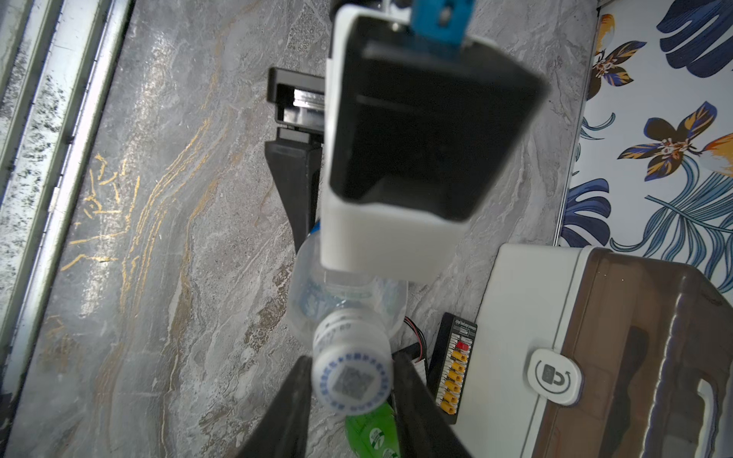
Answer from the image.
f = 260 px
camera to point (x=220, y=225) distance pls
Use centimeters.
27.7 cm

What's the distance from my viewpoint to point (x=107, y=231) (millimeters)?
240 mm

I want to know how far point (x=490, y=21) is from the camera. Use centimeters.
42.3 cm

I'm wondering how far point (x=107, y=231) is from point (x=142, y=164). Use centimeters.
6.6 cm

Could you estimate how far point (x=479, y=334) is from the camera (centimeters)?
41.5 cm

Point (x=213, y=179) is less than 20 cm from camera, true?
nope

